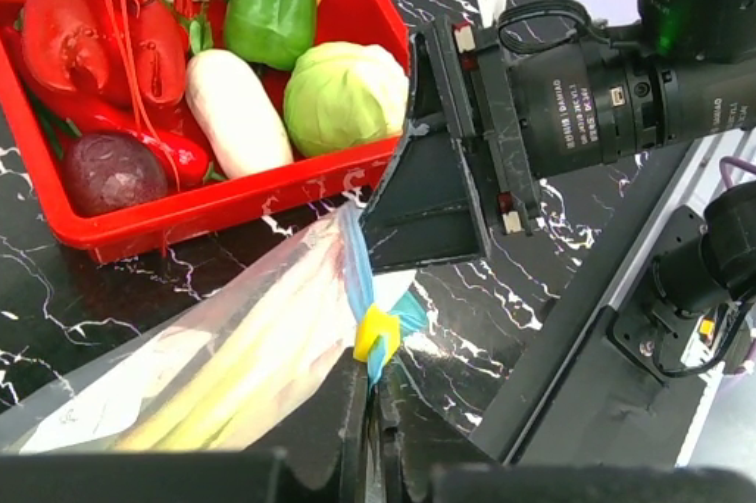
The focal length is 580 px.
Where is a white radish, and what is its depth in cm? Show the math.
Pixel: (230, 105)
Opposite edges: (203, 129), (267, 96)
Apparent size = √((267 − 203)² + (129 − 96)²) = 72 px
Actual size ≈ 5.3 cm
Depth = focal length × actual size ÷ apparent size = 580 × 5.3 ÷ 72 = 42.7 cm
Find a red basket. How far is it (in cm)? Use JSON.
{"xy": [358, 12], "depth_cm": 48.2}
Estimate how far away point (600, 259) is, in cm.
54.4
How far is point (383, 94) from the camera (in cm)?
40.7
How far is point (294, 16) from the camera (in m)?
0.429
